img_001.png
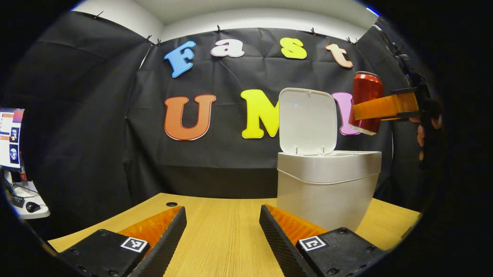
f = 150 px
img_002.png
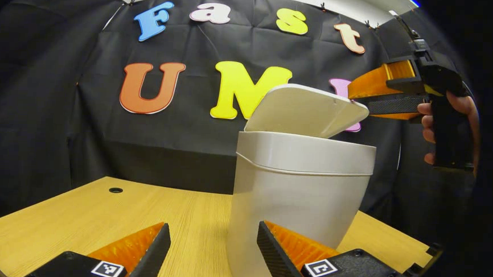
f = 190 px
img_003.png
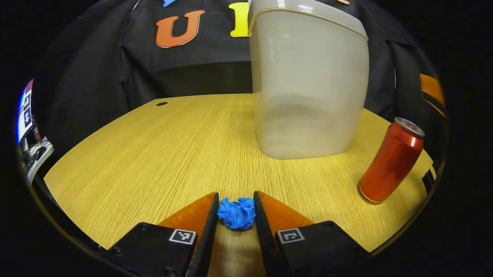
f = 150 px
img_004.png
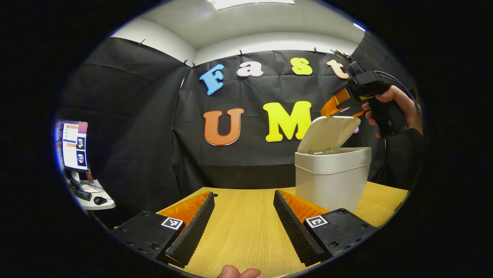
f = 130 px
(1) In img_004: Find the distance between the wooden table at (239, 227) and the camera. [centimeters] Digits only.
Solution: 30.0
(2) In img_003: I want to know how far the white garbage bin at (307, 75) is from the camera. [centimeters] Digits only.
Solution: 14.1
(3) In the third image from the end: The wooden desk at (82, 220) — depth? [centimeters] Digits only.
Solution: 23.9
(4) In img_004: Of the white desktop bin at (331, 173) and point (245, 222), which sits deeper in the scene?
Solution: point (245, 222)
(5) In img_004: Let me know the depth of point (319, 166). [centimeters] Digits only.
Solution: 22.1
